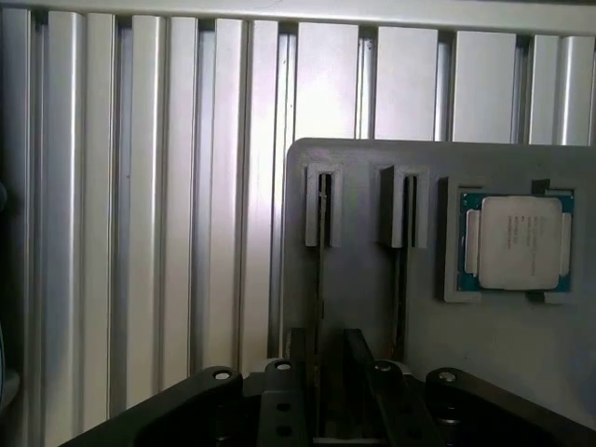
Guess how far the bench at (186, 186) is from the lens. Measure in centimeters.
The bench at (186, 186) sits about 17.8 cm away.
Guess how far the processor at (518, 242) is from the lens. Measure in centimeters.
The processor at (518, 242) sits about 16.4 cm away.
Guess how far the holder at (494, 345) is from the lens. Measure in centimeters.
The holder at (494, 345) sits about 17.9 cm away.
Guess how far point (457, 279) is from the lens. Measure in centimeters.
Point (457, 279) sits about 16.8 cm away.
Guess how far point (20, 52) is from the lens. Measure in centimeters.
Point (20, 52) sits about 17.3 cm away.
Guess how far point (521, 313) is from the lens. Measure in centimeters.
Point (521, 313) sits about 17.9 cm away.
